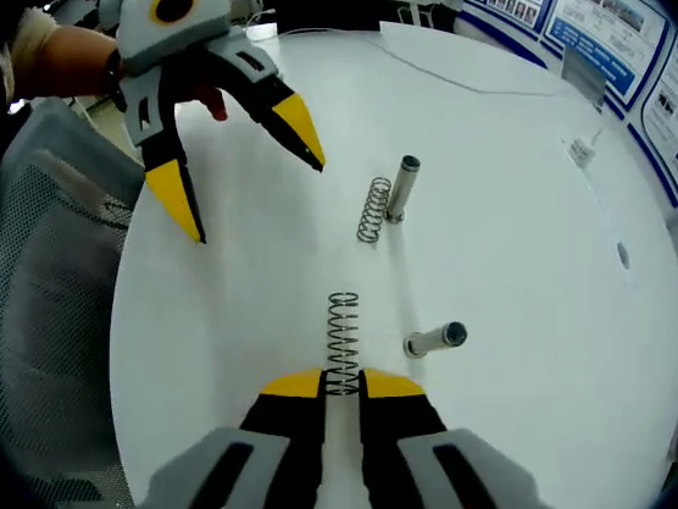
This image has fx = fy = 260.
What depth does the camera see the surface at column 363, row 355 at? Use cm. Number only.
15.0
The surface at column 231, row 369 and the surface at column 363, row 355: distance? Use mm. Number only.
84
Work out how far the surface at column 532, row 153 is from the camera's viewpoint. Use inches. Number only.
9.7
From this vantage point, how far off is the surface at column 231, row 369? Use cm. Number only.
14.2
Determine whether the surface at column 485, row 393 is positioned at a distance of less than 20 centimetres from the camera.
Yes
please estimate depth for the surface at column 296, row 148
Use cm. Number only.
14.3
